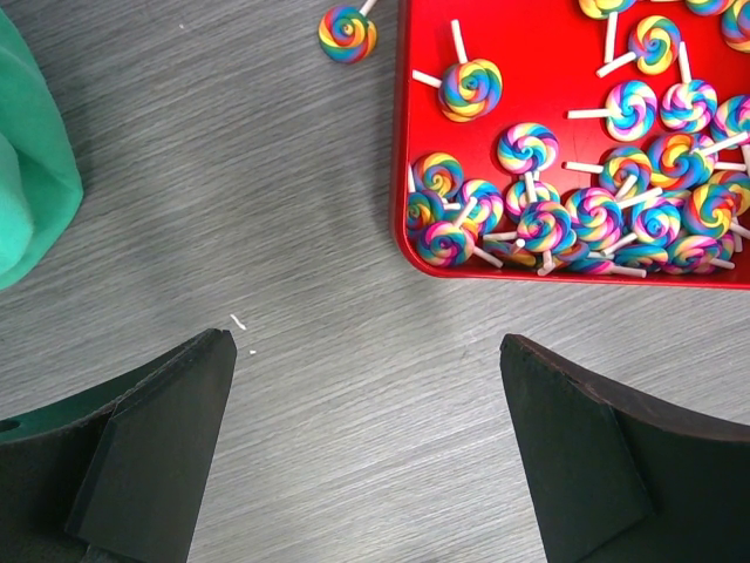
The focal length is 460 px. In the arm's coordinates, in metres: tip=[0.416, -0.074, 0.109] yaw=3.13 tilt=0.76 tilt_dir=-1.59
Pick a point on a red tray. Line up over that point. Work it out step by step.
Red tray: at (545, 47)
Where the gripper would land: (365, 297)
Gap right in the picture ≈ 0.087 m
Gap up in the picture ≈ 0.123 m
Picture right, in the arm's axes = (cos(yaw), sin(yaw)) = (cos(3.13), sin(3.13)) = (-1.000, 0.012)
Picture up, in the arm's axes = (-sin(yaw), cos(yaw)) = (-0.012, -1.000)
Move = gap right · picture right + gap up · picture up = 0.087 · (-1.000, 0.012) + 0.123 · (-0.012, -1.000) = (-0.088, -0.122) m
Goal = tip + move = (0.416, -0.074) + (-0.088, -0.122) = (0.328, -0.196) m
Length of the move = √((-0.088)² + (-0.122)²) = 0.150 m
Lined up before moving (within 0.02 m)? 0.150 ≥ 0.02, so no
